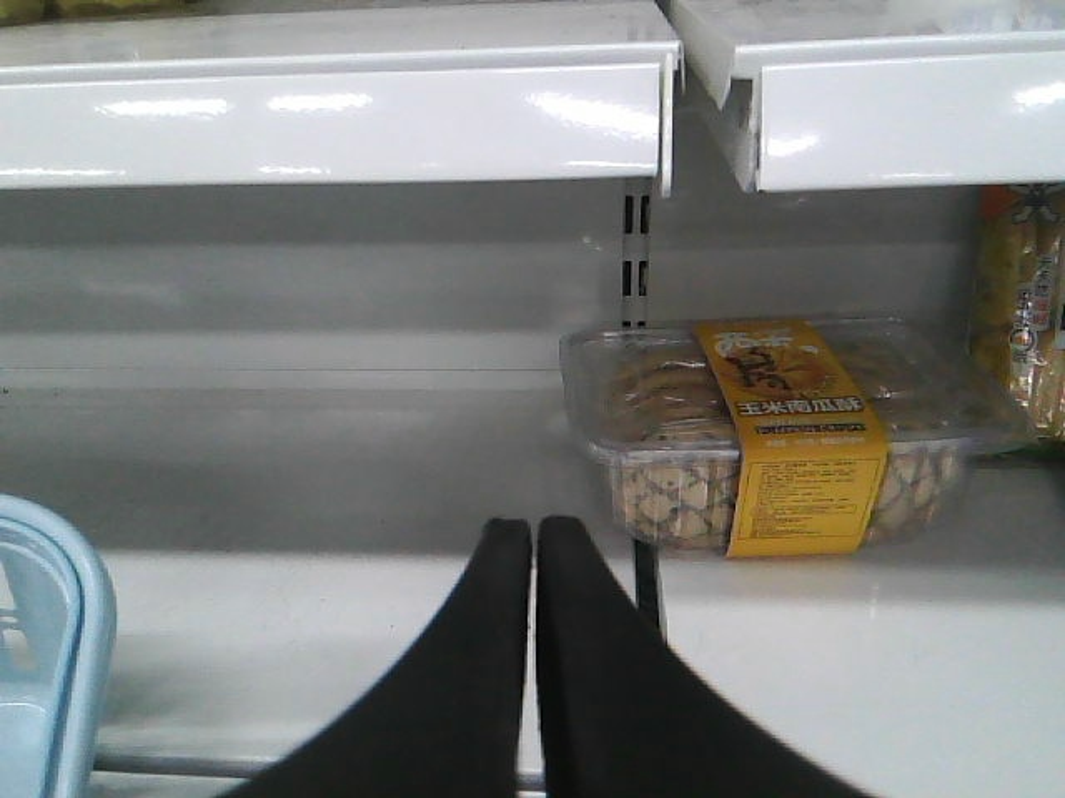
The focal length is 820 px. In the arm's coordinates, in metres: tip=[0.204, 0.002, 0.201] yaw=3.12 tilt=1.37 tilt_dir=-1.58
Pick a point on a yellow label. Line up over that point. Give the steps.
Yellow label: at (811, 436)
Going straight down, the gripper lands: below the image
Offset right in the image ≈ 0.136 m
Offset up in the image ≈ 0.239 m
Image right, in the arm's axes = (cos(yaw), sin(yaw)) = (cos(3.12), sin(3.12)) = (-1.000, 0.022)
Image up, in the arm's axes = (-sin(yaw), cos(yaw)) = (-0.022, -1.000)
Move = offset right × image right + offset up × image up = 0.136 × (-1.000, 0.022) + 0.239 × (-0.022, -1.000) = (-0.141, -0.236) m
Goal = tip + move = (0.204, 0.002) + (-0.141, -0.236) = (0.063, -0.234) m
Distance to move = √((-0.141)² + (-0.236)²) = 0.275 m
Lined up already (within 0.02 m)? 0.275 ≥ 0.02, so no
